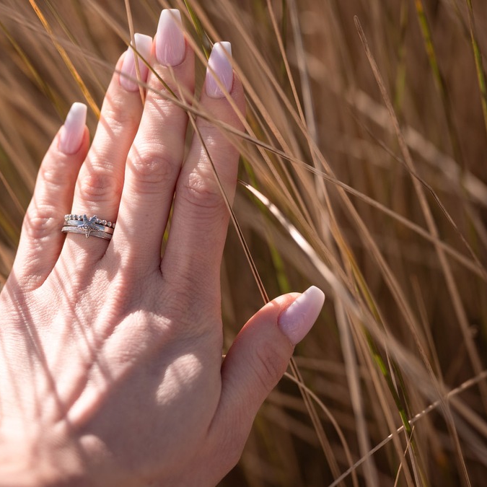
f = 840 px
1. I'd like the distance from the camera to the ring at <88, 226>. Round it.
Somewhere near 31 cm.
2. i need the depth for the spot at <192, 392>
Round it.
The depth is 28 cm.
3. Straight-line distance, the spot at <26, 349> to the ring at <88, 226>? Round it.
Around 5 cm, point to point.
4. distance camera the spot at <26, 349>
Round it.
30 cm.
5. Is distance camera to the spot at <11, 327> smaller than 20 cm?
no
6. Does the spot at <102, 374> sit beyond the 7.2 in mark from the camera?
yes
